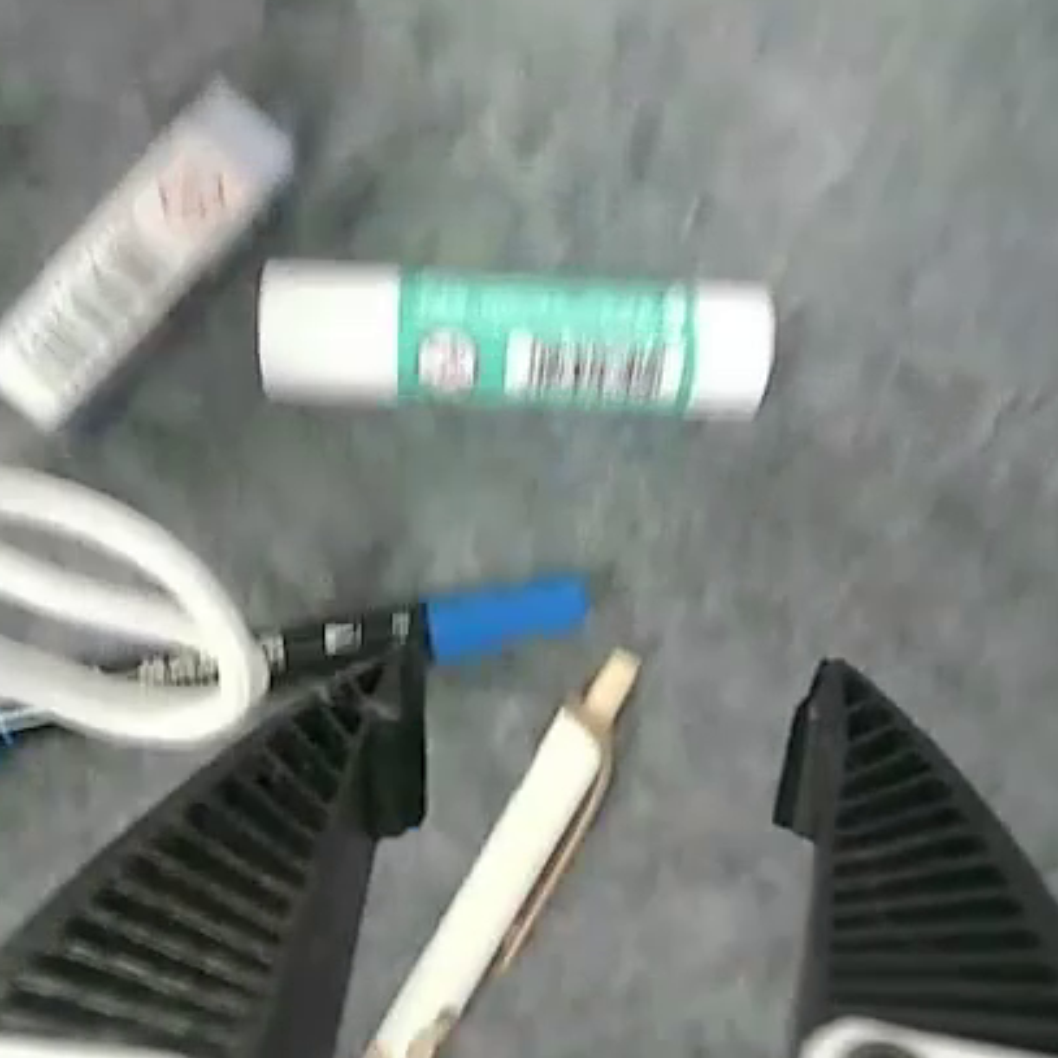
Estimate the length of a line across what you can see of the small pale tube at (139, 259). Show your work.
True size ~ 6.5 cm
Endpoints: (8, 405), (267, 117)
Size in the image = sqrt((267 - 8)**2 + (405 - 117)**2) = 387 px
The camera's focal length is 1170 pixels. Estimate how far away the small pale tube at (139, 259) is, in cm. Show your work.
Depth = focal length * true size / size in the image = 1170 * 6.5 / 387 = 19.7 cm
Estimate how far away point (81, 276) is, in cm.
19.3
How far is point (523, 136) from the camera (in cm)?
20.9
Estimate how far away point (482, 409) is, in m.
0.207
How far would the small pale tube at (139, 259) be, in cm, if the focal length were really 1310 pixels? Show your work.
Depth = focal length * true size / size in the image = 1310 * 6.5 / 387 = 22.0 cm
